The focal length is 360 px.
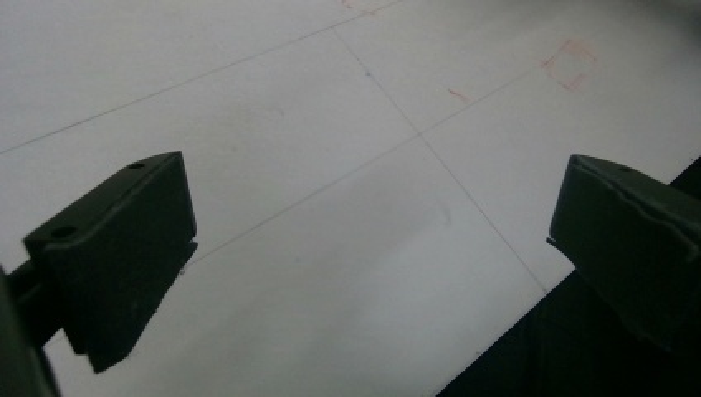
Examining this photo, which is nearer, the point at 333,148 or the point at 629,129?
the point at 333,148

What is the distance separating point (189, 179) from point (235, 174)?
2.2cm

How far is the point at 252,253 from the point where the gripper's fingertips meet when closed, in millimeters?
84

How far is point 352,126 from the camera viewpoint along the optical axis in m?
0.20

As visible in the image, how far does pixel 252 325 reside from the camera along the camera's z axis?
6.11 inches

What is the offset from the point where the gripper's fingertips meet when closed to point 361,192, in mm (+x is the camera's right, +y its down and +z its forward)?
(1, 1, 81)

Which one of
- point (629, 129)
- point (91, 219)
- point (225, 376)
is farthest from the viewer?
point (629, 129)

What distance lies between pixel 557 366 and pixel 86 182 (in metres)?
0.24

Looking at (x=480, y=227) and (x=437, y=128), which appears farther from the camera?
(x=437, y=128)

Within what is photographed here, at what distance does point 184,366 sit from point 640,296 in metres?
0.15

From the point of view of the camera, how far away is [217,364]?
0.15m

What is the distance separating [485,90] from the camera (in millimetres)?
230

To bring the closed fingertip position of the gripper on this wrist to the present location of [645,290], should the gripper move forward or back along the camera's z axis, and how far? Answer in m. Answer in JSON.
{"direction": "back", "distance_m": 0.043}

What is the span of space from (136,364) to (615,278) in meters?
0.16

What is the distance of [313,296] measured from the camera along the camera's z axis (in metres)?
0.16

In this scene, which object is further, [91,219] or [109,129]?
[109,129]

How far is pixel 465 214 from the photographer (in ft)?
0.64

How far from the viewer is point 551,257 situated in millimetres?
192

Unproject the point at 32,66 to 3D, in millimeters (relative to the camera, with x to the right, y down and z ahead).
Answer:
(-166, -69, 185)

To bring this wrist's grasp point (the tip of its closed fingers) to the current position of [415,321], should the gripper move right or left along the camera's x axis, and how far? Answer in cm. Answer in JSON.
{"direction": "right", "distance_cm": 2.6}

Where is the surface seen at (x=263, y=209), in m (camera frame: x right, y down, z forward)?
(-0.043, 0.005, 0.176)

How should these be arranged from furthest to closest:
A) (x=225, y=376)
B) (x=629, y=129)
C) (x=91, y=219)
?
1. (x=629, y=129)
2. (x=225, y=376)
3. (x=91, y=219)

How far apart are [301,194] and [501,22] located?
0.20m

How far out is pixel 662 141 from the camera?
23.9 centimetres

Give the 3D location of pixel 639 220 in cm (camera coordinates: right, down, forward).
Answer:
(5.3, 0.4, 6.5)

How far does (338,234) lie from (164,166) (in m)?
0.11

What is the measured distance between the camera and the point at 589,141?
0.750ft
